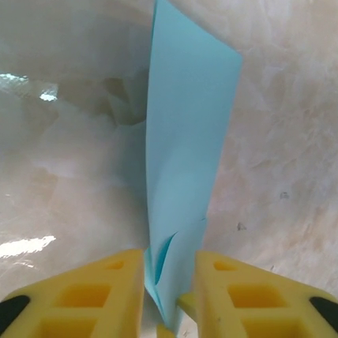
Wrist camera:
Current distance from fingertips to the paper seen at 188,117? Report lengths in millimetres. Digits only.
82
